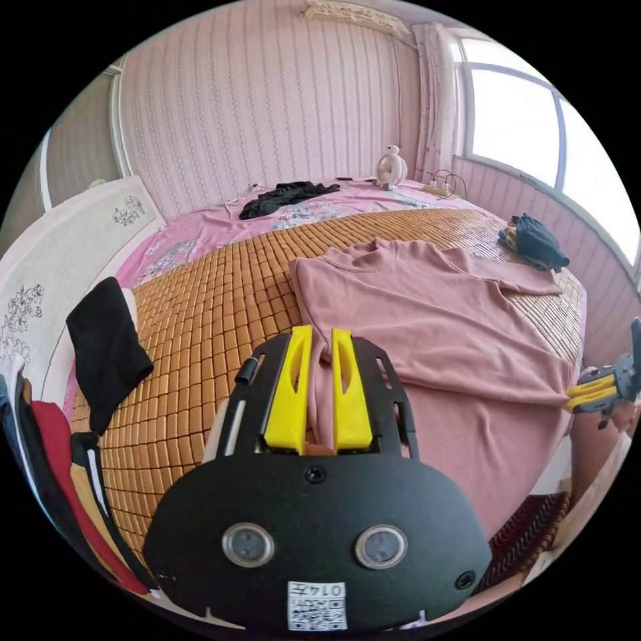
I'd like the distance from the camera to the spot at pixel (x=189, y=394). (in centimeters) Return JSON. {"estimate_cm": 27.3}
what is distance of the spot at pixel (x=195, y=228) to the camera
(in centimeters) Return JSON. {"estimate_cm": 94.3}
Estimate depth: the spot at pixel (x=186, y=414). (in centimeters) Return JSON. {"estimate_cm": 24.8}
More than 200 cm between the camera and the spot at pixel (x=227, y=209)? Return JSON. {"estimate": false}
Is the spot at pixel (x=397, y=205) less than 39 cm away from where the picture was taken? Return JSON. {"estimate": false}
